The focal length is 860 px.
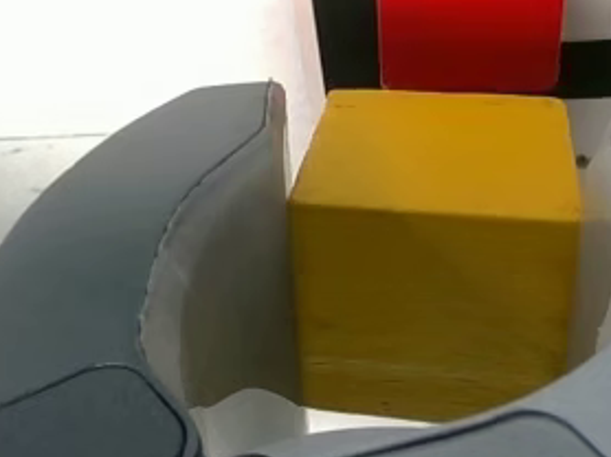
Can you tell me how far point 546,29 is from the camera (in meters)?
0.187

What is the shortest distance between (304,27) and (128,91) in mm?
59

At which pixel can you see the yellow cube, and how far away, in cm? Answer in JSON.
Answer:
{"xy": [438, 247], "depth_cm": 11.5}

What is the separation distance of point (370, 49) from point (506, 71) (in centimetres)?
5.5

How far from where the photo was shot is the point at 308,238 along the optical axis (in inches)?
4.64

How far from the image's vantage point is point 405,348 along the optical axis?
122 mm

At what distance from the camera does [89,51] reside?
0.250 meters

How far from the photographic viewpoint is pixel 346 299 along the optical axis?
121 mm

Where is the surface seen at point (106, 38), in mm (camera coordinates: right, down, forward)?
(-58, -56, 247)

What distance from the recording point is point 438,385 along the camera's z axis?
12.3 centimetres

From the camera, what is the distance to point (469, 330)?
119 mm

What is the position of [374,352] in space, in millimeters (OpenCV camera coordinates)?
(10, 17, 123)

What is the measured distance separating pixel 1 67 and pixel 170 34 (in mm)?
57

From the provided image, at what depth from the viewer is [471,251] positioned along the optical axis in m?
0.114
